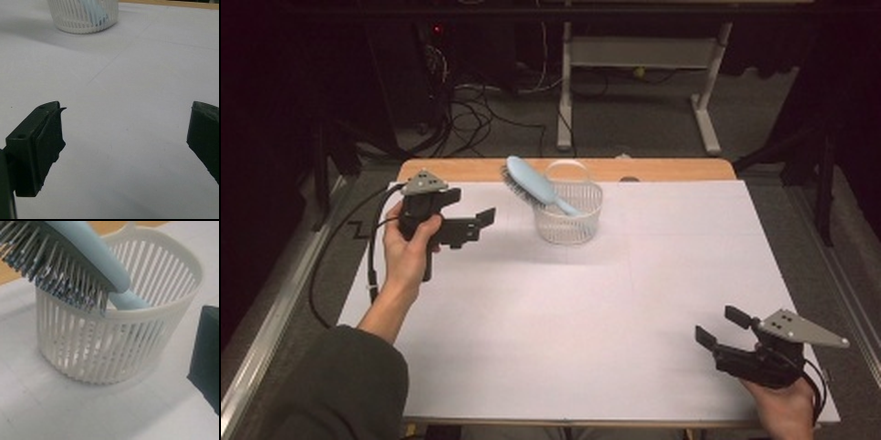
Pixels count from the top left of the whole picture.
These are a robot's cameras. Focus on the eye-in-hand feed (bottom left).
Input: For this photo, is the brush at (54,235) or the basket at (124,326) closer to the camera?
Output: The brush is in front.
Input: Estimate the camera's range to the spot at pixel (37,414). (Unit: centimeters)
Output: That's 26.6 cm.
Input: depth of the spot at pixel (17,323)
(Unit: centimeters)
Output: Approximately 33.4 cm.
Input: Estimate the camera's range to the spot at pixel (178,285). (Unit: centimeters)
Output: The depth is 32.3 cm.
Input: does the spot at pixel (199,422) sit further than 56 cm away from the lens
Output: Nope
